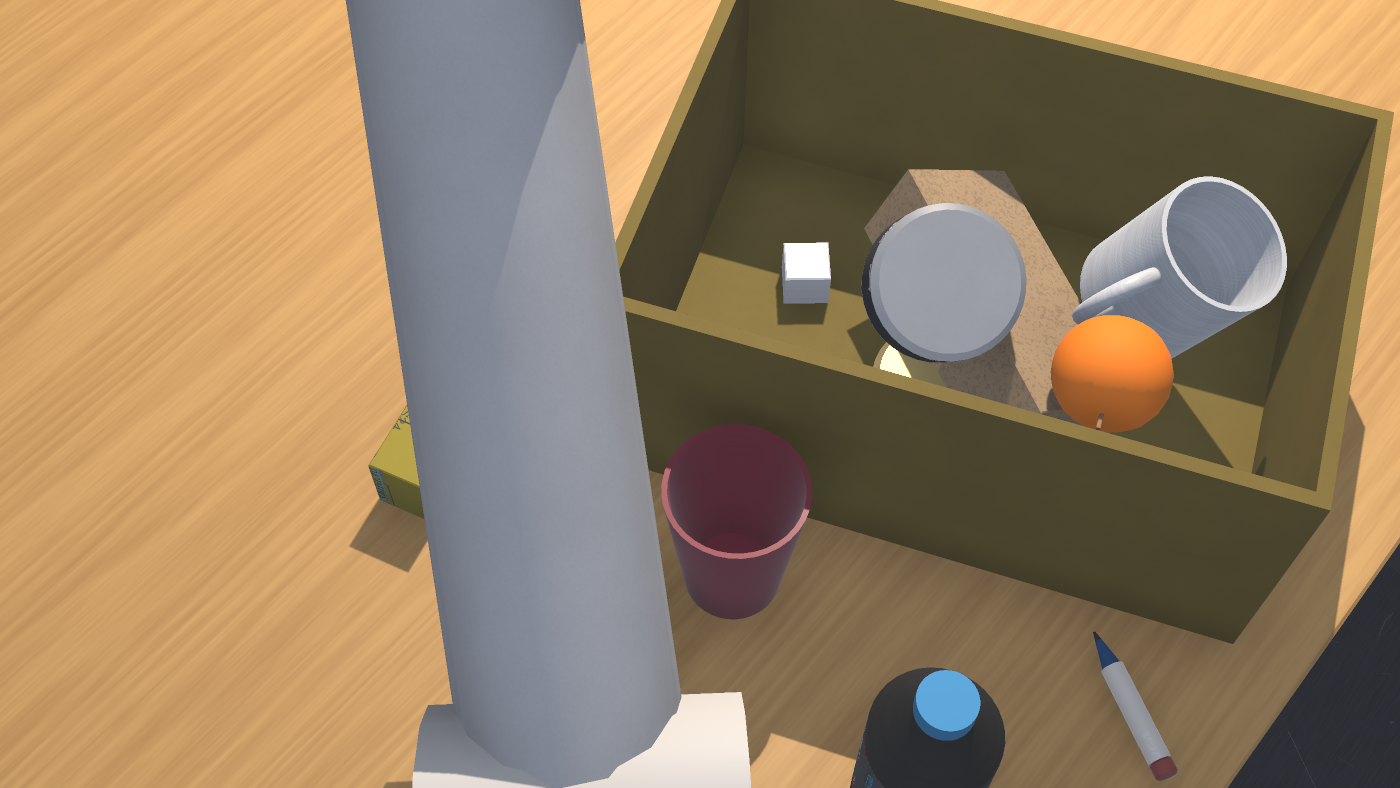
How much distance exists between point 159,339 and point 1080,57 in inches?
23.08

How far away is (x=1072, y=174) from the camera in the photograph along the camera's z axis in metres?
1.058

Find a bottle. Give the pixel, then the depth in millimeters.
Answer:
(930, 734), 793 millimeters

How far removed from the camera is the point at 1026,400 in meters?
0.921

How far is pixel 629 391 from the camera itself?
45.3 cm

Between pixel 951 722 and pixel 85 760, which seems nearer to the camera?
pixel 951 722

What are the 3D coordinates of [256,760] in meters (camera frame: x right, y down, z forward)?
(-0.242, 0.200, 0.926)

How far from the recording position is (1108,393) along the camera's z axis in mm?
878

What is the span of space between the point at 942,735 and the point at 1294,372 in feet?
1.107

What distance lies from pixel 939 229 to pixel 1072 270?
217 mm

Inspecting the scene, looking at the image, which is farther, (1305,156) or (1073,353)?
(1305,156)

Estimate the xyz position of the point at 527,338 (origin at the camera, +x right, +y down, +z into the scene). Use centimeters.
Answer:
(-4.4, -1.4, 43.2)

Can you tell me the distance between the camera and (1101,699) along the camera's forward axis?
0.946 meters

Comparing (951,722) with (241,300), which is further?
(241,300)

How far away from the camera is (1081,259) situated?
1.094m

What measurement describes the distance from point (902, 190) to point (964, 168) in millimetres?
105

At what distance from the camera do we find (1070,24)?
1.200 metres

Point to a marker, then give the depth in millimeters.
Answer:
[1135, 713], 929 millimeters

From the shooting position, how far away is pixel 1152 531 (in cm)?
88.7
